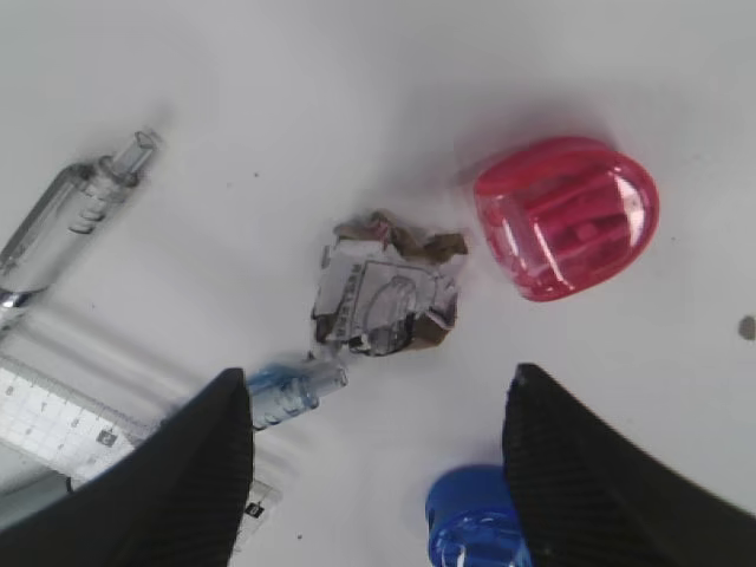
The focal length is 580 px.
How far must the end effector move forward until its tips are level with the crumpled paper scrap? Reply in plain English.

The crumpled paper scrap: 0.024 metres.

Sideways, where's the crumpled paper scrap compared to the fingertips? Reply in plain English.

Should be 0.002 metres right.

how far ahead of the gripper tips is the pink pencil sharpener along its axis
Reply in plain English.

0.034 metres from the fingertips.

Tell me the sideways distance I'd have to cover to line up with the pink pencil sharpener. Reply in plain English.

Around 0.048 metres right.

